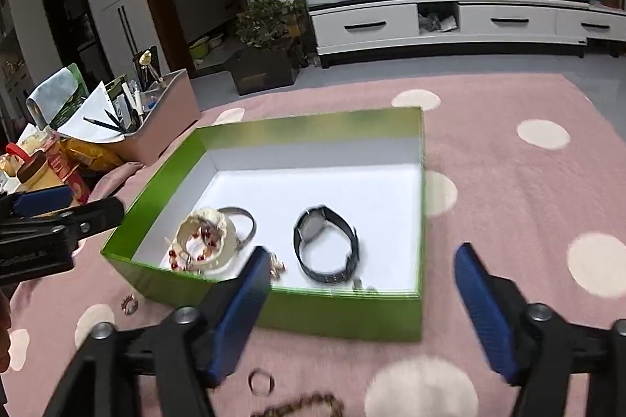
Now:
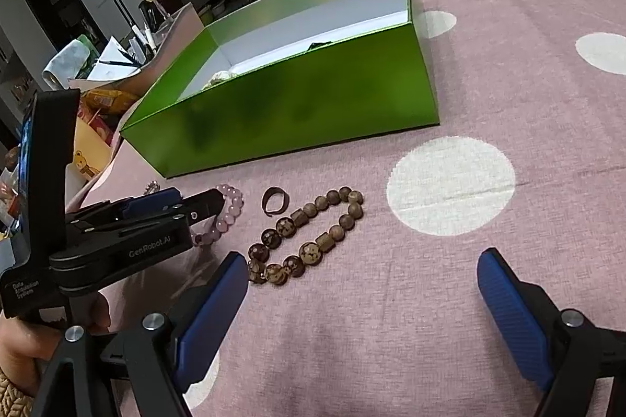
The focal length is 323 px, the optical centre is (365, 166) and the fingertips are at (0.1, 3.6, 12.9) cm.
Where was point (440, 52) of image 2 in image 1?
[434, 244]
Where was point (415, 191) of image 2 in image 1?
[390, 408]
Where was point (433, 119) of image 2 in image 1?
[416, 338]
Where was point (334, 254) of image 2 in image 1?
out of view
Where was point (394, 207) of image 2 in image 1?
out of view
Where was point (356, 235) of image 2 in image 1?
out of view
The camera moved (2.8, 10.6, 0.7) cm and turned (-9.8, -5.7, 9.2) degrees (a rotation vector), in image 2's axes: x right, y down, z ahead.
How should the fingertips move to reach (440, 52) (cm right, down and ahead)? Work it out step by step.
Match in image 1: (434, 244)
Lens distortion: too large to triangulate
Depth by eye ≈ 26.0 cm
Right of the camera ≈ 6.5 cm
Down from the camera ≈ -9.8 cm
From the fingertips = (right, down, depth) - fingertips = (6.5, -9.8, 26.0) - (0.1, 3.6, 12.9) = (6.4, -13.4, 13.1) cm
If I closed now, would that point be between the fingertips? no
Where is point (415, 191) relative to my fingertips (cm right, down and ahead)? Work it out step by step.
Match in image 1: (390, 408)
Lens distortion: too large to triangulate
Depth by eye ≈ 17.8 cm
Right of the camera = (x - centre x) · depth / focal length = (415 - 365) · 17.8 / 323 = 2.8 cm
Down from the camera = (y - centre y) · depth / focal length = (191 - 166) · 17.8 / 323 = 1.4 cm
From the fingertips = (right, down, depth) - fingertips = (2.8, 1.4, 17.8) - (0.1, 3.6, 12.9) = (2.7, -2.2, 4.9) cm
If I closed now, would that point be between the fingertips? no
